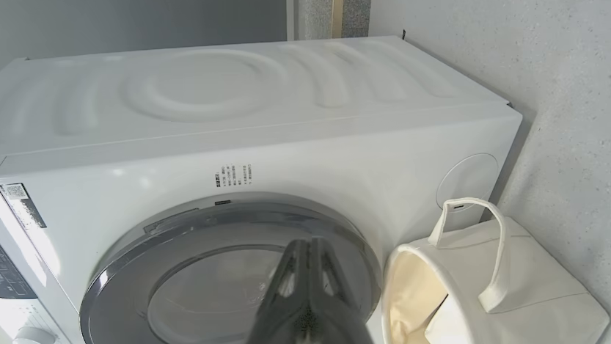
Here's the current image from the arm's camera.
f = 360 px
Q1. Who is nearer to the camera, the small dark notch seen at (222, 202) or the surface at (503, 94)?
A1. The small dark notch seen at (222, 202)

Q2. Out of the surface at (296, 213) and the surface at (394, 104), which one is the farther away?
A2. The surface at (394, 104)

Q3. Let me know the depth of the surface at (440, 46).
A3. 79.0 cm

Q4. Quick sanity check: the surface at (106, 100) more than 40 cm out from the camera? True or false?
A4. True

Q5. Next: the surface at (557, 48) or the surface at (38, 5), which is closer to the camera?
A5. The surface at (557, 48)

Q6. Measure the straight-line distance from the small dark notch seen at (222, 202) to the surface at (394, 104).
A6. 29.3 cm

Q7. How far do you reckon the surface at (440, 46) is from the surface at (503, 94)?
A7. 22.9 cm

